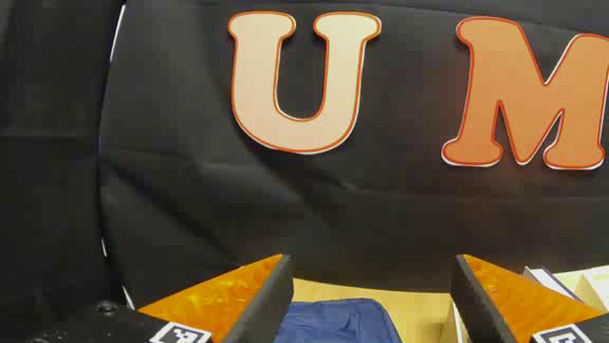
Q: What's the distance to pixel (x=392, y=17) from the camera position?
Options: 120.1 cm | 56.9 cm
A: 56.9 cm
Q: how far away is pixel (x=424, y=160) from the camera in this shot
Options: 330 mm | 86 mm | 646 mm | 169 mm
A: 646 mm
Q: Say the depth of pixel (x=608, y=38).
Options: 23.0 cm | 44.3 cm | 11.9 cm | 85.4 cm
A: 44.3 cm
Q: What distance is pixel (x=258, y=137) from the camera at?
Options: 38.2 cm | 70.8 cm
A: 70.8 cm
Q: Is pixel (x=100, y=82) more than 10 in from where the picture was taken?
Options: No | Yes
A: Yes
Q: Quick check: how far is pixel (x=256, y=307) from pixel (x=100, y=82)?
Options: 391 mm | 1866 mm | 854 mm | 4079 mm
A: 854 mm
